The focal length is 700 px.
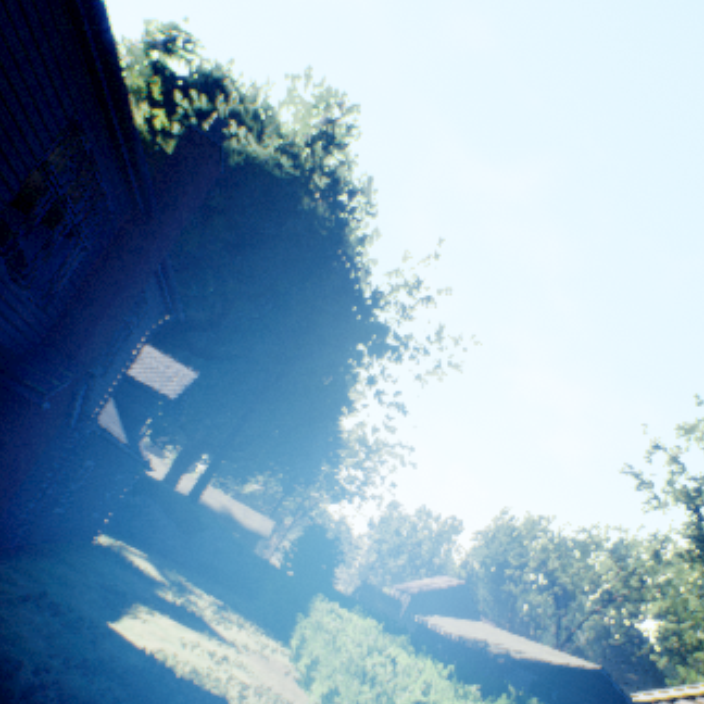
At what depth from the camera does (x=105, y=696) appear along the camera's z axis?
9.44m

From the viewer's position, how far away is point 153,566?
2592 cm

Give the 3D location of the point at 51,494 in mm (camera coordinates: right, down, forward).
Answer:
(-7309, 3611, 17479)

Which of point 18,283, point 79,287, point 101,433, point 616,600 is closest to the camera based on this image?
point 18,283

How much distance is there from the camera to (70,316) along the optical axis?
40.8 ft

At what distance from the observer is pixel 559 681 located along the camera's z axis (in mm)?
36447

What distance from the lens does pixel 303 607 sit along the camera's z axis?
1094 inches

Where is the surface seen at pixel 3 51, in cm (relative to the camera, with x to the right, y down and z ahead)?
(-339, -286, 783)

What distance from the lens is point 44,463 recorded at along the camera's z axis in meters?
15.8

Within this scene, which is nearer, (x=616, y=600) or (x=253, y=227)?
(x=253, y=227)

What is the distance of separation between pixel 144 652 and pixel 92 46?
10.0 metres

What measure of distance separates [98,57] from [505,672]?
1431 inches

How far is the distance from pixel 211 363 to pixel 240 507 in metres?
27.0

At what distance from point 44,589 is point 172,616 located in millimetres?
5973

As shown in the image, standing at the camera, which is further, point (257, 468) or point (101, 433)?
point (257, 468)

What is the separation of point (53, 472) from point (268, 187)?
32.0 m

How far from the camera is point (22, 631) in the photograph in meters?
10.4

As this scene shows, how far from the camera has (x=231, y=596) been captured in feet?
108

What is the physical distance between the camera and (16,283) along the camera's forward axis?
1043 centimetres

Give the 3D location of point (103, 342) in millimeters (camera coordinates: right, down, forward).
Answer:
(-4395, -53, 13149)

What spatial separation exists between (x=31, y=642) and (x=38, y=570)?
17.6 feet

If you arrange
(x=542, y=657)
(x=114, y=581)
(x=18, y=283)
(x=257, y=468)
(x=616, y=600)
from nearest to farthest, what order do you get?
(x=18, y=283) → (x=114, y=581) → (x=542, y=657) → (x=616, y=600) → (x=257, y=468)

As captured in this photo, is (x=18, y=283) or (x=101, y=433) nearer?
(x=18, y=283)
